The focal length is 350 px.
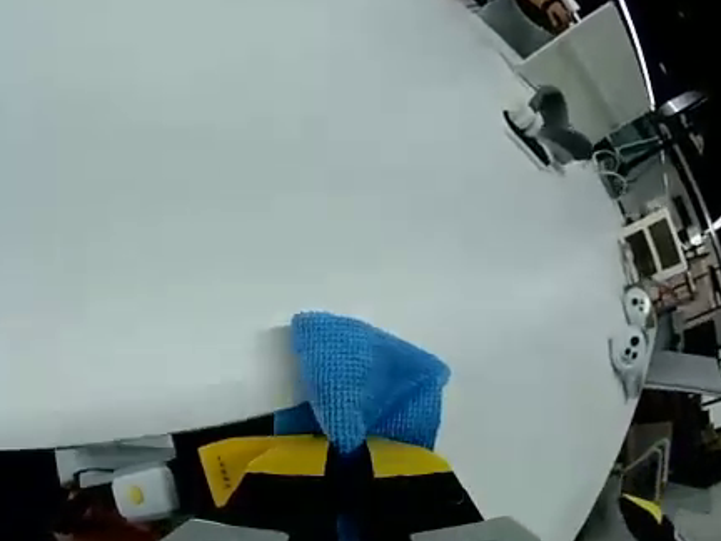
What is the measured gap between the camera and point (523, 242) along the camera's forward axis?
31.9cm

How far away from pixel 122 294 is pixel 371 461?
102mm

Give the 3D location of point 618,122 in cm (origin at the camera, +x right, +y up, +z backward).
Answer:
(110.6, 64.8, -111.6)

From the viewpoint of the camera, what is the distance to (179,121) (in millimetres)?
144

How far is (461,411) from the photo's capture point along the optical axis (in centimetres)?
18.4

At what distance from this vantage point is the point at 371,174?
8.34 inches

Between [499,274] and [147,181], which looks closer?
[147,181]

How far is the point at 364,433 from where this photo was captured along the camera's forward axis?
0.112 metres

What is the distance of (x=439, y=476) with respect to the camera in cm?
8.3

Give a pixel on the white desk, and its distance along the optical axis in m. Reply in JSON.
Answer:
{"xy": [129, 167], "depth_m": 0.122}

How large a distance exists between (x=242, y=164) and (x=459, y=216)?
0.164m

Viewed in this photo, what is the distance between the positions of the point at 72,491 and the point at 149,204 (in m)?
0.112

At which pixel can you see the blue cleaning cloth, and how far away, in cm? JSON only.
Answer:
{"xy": [364, 381], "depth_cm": 12.0}

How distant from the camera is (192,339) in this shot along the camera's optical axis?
11.6 cm

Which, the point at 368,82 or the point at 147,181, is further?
the point at 368,82

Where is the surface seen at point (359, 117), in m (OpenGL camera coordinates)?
(0.000, 0.106, -0.230)

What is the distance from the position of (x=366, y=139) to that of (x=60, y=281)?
19.3cm

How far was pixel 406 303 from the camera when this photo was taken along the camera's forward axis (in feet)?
0.617

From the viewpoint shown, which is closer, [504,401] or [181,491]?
[181,491]
